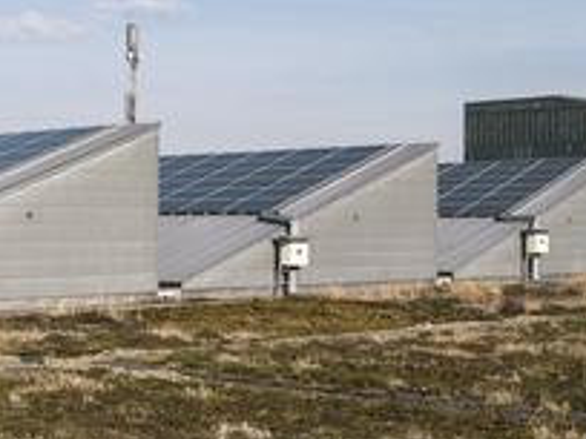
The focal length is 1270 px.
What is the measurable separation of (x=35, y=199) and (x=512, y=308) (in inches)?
874

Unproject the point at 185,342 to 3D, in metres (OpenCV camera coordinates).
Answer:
(-3.58, 4.06, 42.04)

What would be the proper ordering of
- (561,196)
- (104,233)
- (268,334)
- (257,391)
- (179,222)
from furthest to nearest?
(561,196), (179,222), (104,233), (268,334), (257,391)

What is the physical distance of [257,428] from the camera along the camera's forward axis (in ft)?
85.9

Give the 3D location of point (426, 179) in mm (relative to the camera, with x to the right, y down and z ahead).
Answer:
(7240, -2240, 71099)

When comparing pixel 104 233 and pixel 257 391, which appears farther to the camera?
pixel 104 233

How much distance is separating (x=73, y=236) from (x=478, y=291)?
24.1m

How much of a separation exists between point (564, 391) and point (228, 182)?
41879 mm

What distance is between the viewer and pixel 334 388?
32.6m

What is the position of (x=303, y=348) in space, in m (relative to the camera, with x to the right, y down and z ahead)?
(0.27, 4.16, 41.63)

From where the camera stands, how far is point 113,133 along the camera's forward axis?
56.2m

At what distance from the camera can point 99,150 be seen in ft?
182

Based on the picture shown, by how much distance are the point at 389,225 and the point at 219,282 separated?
1237 cm

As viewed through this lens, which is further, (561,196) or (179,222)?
(561,196)

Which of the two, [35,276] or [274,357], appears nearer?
[274,357]

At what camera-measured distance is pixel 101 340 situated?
42.3 meters

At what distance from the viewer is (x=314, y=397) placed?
102ft

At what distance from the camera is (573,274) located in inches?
3251

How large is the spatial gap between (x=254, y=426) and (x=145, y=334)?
18.2 m

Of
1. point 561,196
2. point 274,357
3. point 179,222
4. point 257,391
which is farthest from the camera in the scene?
point 561,196

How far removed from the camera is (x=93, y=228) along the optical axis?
55.2m

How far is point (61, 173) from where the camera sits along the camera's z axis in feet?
177

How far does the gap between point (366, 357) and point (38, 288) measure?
1849cm
